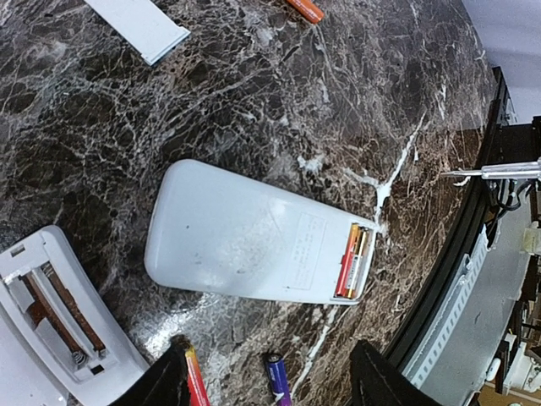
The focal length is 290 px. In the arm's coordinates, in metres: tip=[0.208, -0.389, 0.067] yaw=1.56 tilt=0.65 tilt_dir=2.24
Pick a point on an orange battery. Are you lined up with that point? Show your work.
Orange battery: pixel (314, 16)
Going straight down, the gripper lands at: (215, 308)
Error right in the image ≈ 0.061 m
Error up in the image ≈ 0.169 m
Image right, in the arm's axes = (cos(yaw), sin(yaw)) = (cos(1.56), sin(1.56)) = (0.011, 1.000)
Image up, in the arm's axes = (-sin(yaw), cos(yaw)) = (-1.000, 0.011)
Move = error right × image right + error up × image up = 0.061 × (0.011, 1.000) + 0.169 × (-1.000, 0.011) = (-0.168, 0.063) m
New position = tip + move = (0.208, -0.389) + (-0.168, 0.063) = (0.040, -0.326) m
Length of the move = √((-0.168)² + 0.063²) = 0.179 m
Lined up (within 0.02 m)? 0.179 ≥ 0.02, so no
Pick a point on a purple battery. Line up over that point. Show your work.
Purple battery: pixel (275, 365)
Going straight down, the gripper lands at: (215, 308)
Error right in the image ≈ 0.030 m
Error up in the image ≈ -0.040 m
Image right, in the arm's axes = (cos(yaw), sin(yaw)) = (cos(1.56), sin(1.56)) = (0.011, 1.000)
Image up, in the arm's axes = (-sin(yaw), cos(yaw)) = (-1.000, 0.011)
Move = error right × image right + error up × image up = 0.030 × (0.011, 1.000) + (-0.040) × (-1.000, 0.011) = (0.040, 0.030) m
New position = tip + move = (0.208, -0.389) + (0.040, 0.030) = (0.248, -0.359) m
Length of the move = √(0.040² + 0.030²) = 0.050 m
Already lined up (within 0.02 m)? 0.050 ≥ 0.02, so no
